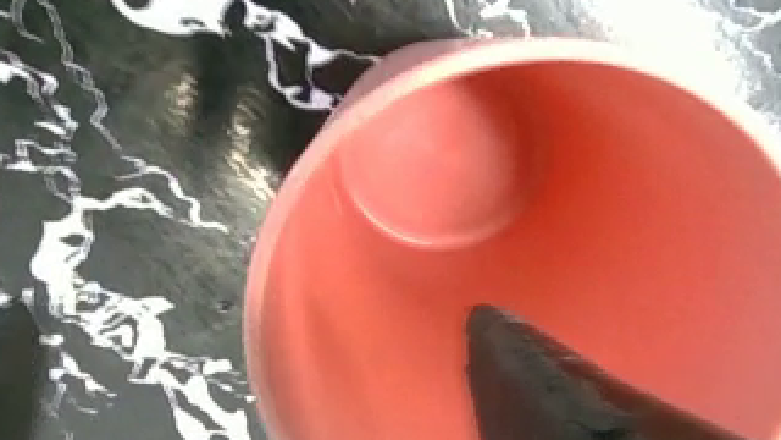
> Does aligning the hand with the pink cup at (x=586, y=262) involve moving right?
yes
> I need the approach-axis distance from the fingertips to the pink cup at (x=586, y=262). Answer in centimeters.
About 4.8 cm along the axis.
